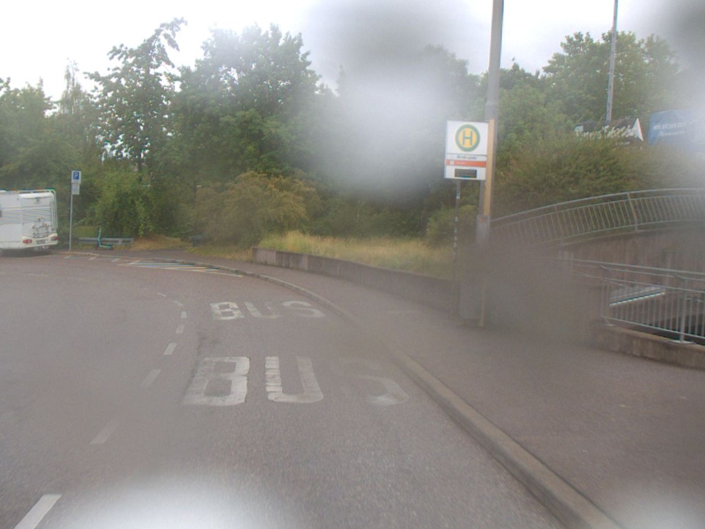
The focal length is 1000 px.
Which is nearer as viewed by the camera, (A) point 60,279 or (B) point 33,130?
(A) point 60,279

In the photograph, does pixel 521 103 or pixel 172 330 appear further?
pixel 521 103

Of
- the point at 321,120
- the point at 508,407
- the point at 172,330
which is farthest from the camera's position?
the point at 321,120

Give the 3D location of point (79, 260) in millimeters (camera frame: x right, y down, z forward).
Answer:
(-11901, -176, 42974)

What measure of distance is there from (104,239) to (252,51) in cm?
1137

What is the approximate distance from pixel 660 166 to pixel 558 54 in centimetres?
4861

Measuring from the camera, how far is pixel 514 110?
3890cm

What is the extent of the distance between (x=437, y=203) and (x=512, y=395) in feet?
132

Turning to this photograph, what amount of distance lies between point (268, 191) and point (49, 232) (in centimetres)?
1256

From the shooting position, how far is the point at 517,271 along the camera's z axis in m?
17.4

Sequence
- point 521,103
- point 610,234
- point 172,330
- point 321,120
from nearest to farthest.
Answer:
point 172,330
point 610,234
point 521,103
point 321,120

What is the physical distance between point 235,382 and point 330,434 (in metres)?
3.06

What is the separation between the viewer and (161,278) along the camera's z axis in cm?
3202

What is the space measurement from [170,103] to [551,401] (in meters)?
41.5

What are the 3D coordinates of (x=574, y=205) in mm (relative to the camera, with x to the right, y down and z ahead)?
(4504, -1140, 20558)

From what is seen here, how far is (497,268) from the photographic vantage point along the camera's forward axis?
739 inches

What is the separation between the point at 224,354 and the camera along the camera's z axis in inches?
543

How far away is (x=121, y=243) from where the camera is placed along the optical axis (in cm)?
4791

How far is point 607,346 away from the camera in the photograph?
46.7 feet

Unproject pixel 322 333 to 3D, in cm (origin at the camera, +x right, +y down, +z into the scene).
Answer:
(-50, 109, 1669)

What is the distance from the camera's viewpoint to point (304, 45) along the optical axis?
47511mm

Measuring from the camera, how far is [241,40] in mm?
45679

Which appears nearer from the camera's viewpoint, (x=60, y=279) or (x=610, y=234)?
(x=610, y=234)
